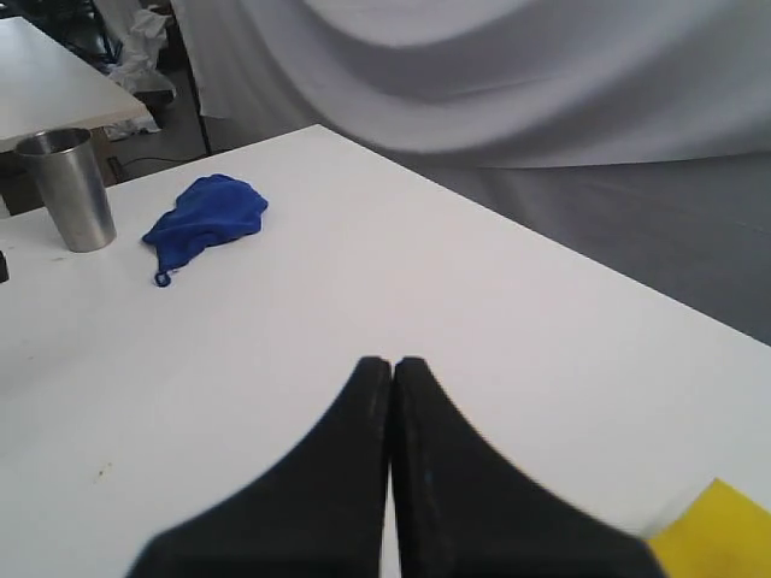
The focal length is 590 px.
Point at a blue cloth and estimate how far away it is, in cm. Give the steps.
Position in the image: (206, 223)
Opposite edges: (154, 249), (253, 190)
Apparent size = sqrt((253 - 154)^2 + (249 - 190)^2) = 115 px
Real size ≈ 16.0 cm
Depth = focal length * real size / apparent size = 590 * 16.0 / 115 = 82.1 cm
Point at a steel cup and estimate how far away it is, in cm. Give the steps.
Position in the image: (72, 186)
Opposite edges: (50, 130), (83, 252)
Apparent size = sqrt((83 - 50)^2 + (252 - 130)^2) = 126 px
Real size ≈ 15.7 cm
Depth = focal length * real size / apparent size = 590 * 15.7 / 126 = 73.5 cm
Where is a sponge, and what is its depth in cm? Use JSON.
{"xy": [712, 537], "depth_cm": 37.5}
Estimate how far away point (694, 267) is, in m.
1.25
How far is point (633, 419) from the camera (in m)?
0.54
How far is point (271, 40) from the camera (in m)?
1.91
